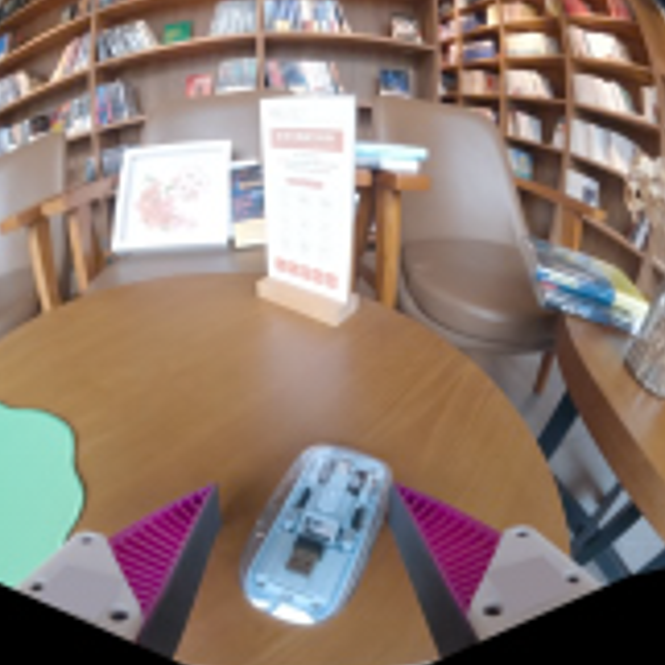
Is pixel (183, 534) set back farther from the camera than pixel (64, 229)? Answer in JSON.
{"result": false}

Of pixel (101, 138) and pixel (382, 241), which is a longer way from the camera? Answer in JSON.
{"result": "pixel (101, 138)"}

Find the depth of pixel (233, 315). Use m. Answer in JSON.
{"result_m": 0.370}

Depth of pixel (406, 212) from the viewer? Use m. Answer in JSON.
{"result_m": 0.930}

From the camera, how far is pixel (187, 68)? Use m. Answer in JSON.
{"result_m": 1.464}

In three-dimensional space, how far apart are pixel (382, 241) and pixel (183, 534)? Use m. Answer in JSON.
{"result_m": 0.676}

